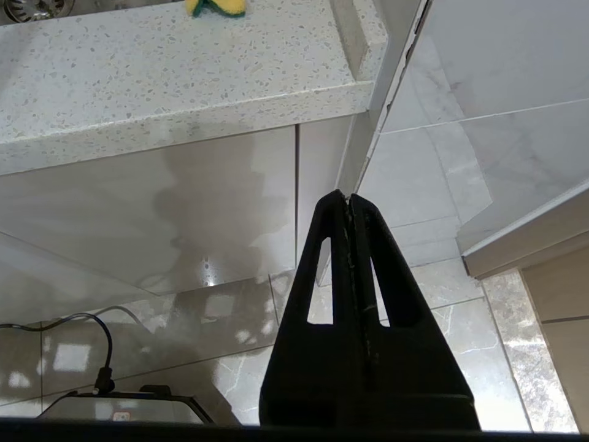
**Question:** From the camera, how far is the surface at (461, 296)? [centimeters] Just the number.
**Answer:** 109.6

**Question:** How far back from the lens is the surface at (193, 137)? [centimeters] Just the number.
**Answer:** 30.6

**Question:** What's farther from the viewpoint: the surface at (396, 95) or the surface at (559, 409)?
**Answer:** surface at (559, 409)

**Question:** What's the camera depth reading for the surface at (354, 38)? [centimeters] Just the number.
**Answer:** 26.3

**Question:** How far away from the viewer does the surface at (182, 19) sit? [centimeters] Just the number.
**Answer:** 29.9

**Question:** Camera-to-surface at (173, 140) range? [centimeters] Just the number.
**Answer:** 30.3

